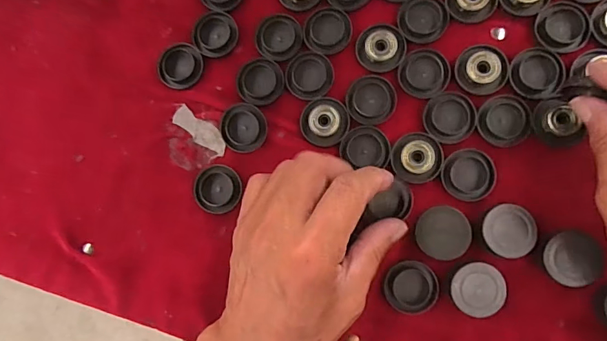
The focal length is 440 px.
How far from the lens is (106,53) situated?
330 mm

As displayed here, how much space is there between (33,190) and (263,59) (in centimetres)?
19.9

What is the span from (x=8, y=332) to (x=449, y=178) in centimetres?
126.0

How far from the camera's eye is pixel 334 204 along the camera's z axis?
222 millimetres

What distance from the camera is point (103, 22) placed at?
330 mm

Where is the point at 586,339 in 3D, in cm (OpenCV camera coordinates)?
(17.1, 10.2, 26.4)

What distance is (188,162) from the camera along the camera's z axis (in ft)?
1.02

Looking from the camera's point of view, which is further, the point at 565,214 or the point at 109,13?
the point at 109,13

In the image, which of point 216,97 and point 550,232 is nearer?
point 550,232

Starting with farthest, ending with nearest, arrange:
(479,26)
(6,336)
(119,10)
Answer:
(6,336) > (119,10) > (479,26)

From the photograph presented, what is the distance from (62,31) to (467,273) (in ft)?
1.11

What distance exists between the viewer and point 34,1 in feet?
1.12

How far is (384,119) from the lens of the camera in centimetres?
29.2

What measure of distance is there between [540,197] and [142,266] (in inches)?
10.54

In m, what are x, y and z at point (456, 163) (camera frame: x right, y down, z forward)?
(0.099, -0.004, 0.281)

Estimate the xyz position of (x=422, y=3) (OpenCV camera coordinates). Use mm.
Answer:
(80, -112, 293)

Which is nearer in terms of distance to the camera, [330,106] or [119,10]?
[330,106]

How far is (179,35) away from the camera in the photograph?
0.33 meters

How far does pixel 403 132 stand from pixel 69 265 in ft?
0.83

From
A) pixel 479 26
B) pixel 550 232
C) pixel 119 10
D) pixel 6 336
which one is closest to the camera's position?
pixel 550 232

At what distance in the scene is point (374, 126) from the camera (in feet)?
0.96

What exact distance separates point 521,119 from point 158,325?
27.7 cm

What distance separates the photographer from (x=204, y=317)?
29.8cm
